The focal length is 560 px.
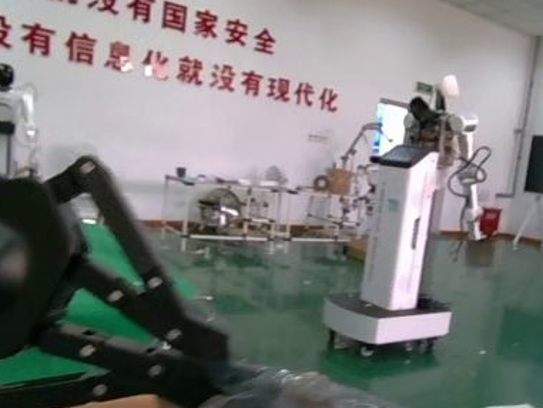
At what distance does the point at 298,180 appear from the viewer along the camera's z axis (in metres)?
6.736

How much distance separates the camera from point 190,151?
244.05 inches

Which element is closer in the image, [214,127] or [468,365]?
[468,365]

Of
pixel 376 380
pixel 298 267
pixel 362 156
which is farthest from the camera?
pixel 362 156

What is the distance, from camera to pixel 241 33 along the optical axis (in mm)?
6364

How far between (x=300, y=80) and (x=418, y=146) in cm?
369.4

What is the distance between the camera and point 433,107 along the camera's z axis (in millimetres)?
3212

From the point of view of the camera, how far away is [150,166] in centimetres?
605.6

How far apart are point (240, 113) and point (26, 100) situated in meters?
2.090

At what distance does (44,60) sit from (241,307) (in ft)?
10.951

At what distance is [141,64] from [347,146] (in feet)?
8.418

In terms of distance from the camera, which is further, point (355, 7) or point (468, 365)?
point (355, 7)

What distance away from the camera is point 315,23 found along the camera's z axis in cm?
673.4

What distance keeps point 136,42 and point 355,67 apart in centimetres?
261.7

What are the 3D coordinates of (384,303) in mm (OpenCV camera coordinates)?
(637, 560, 3092)

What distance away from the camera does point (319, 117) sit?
22.421ft

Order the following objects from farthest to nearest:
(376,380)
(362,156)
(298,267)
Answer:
(362,156), (298,267), (376,380)

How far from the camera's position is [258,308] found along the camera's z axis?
12.614 ft

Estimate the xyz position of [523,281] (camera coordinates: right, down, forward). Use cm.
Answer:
(251.7, 77.0, 528.1)

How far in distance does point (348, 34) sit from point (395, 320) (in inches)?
189.64

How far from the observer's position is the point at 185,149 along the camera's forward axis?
6.188 meters

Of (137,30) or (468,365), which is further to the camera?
(137,30)

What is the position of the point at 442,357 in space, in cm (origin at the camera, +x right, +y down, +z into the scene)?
(99.6, 89.4, 312.0)
